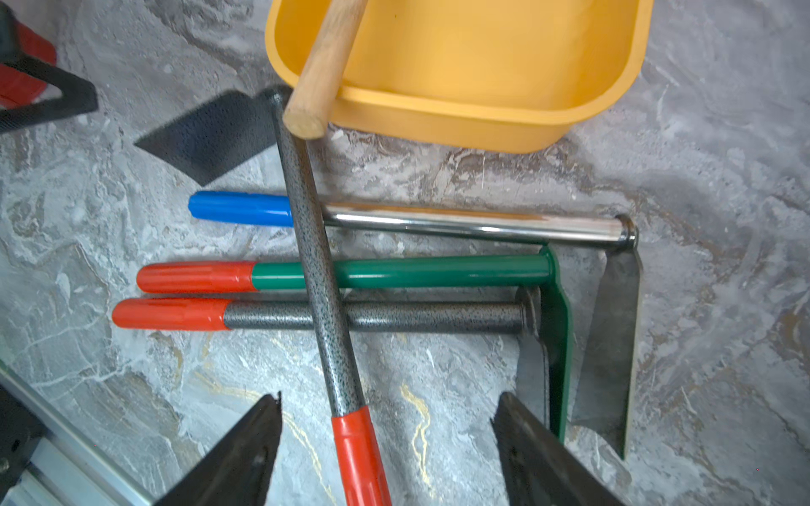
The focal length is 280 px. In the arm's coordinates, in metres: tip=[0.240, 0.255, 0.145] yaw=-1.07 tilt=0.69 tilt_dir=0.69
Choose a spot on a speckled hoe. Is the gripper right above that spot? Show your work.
Speckled hoe: pixel (315, 245)
Spot straight below the gripper: (417, 354)
Gap right in the image ≈ -0.068 m
Gap up in the image ≈ 0.075 m
Image right, in the arm's axes = (cos(yaw), sin(yaw)) = (cos(-1.07), sin(-1.07)) = (0.480, -0.877)
Image up, in the arm's axes = (-sin(yaw), cos(yaw)) = (0.877, 0.480)
Move = gap right × image right + gap up × image up = -0.068 × (0.480, -0.877) + 0.075 × (0.877, 0.480) = (0.033, 0.096) m
New position = tip + move = (0.240, 0.255) + (0.033, 0.096) = (0.273, 0.351) m
Length of the move = √(0.033² + 0.096²) = 0.102 m
Lined up (within 0.02 m)? 0.102 ≥ 0.02, so no
